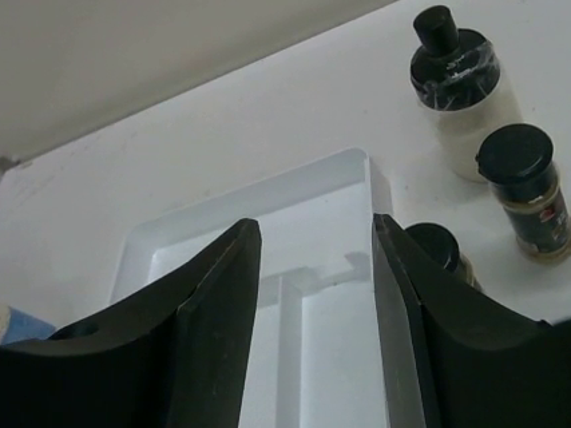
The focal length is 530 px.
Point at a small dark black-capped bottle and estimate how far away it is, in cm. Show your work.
Location: (515, 155)
Opposite edges: (500, 202), (559, 185)
Size in pixels = √((559 − 500)² + (202 − 185)²) = 61 px
Real size ≈ 3.4 cm
Distance from the camera = focal length × real size / size in pixels = 530 × 3.4 / 61 = 29.5 cm
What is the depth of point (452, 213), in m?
0.407
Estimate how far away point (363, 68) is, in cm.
56.8
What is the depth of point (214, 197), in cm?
49.2
